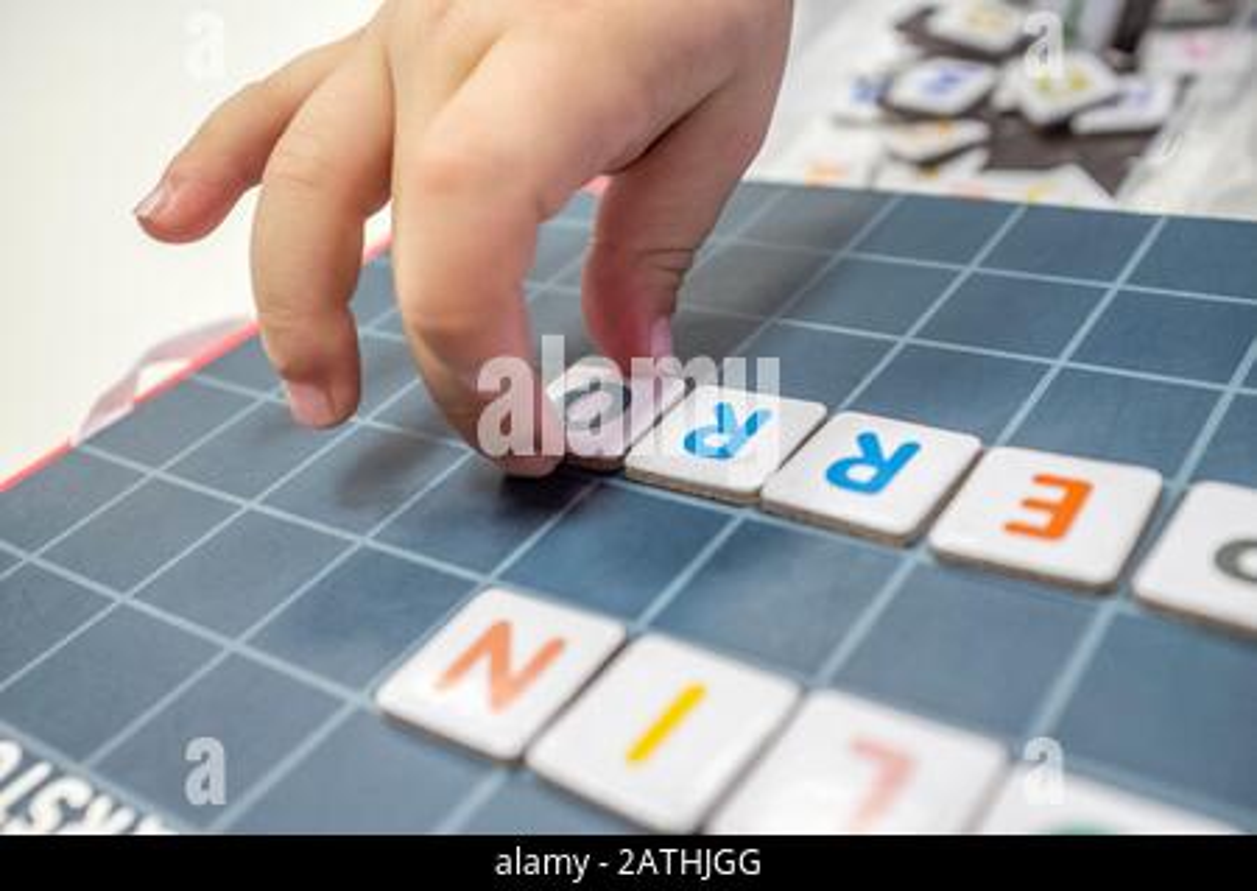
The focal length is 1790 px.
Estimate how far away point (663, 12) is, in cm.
18.7
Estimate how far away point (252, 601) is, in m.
0.181
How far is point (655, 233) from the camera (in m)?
0.204
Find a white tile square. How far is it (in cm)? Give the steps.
Position in the image: (864, 775)
Edge pixels: (733, 794), (1004, 761)
Size in the image = √((1004 - 733)² + (794 - 761)²) = 273 px
Physical size ≈ 2.2 cm
Distance from the camera = focal length × physical size / size in the image = 1790 × 2.2 / 273 = 14.4 cm
